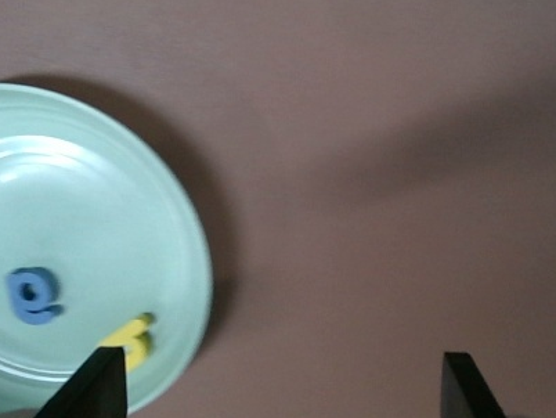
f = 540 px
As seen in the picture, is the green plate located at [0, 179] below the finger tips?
No.
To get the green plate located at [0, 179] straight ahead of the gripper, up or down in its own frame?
Up.
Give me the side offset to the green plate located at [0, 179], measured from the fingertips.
Left by 16.5 centimeters.
